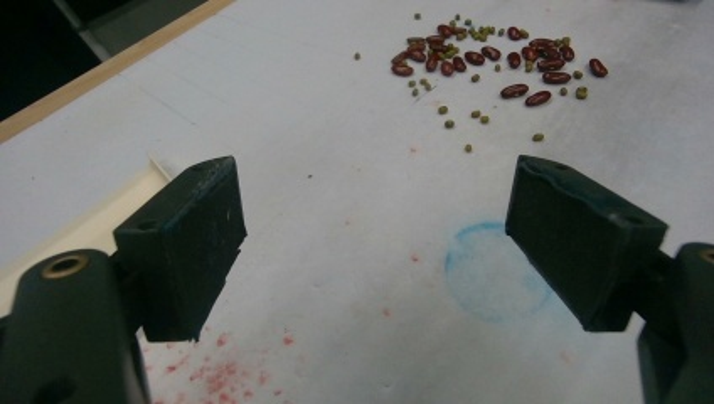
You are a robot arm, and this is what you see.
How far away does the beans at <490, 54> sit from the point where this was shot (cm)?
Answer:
25.4
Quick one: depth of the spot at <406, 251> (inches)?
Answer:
7.0
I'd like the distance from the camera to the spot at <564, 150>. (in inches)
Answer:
7.7
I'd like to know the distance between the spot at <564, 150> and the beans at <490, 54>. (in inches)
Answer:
3.8
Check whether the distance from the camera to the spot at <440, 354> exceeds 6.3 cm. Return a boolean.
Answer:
True
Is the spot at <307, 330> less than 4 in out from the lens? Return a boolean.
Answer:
False
